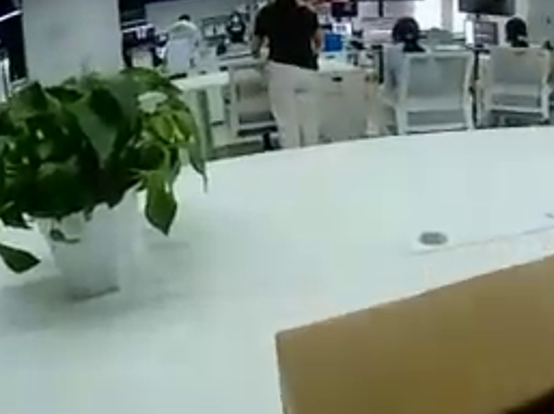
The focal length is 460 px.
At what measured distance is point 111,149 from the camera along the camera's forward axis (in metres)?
0.47

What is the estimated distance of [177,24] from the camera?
5.26 meters

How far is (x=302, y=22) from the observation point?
2.70 m

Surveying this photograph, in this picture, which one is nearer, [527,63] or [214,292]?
[214,292]

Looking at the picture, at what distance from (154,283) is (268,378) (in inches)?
10.35

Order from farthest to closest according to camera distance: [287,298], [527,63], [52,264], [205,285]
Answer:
[527,63], [52,264], [205,285], [287,298]

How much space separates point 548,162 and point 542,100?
2.57 meters

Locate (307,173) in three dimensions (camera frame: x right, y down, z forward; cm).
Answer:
(6.2, -6.9, 95.0)

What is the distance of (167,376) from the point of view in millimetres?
430

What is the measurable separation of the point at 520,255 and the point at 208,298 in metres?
0.41

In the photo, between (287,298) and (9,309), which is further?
(9,309)

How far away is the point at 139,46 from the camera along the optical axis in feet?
19.32

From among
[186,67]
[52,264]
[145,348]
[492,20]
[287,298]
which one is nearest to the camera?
[145,348]

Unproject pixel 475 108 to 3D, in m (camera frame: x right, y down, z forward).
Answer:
(1.373, -0.725, 2.957)

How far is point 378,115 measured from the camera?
3.06 metres

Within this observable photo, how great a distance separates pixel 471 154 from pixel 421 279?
1.815ft

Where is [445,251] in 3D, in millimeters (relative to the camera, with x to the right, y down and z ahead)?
(225, 59, 579)

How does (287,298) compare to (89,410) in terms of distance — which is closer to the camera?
(89,410)

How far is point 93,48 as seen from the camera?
5.13 m

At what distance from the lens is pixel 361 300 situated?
0.50 m

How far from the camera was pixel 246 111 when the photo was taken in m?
3.17

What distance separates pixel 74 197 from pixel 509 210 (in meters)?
0.64

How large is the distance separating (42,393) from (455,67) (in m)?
2.73
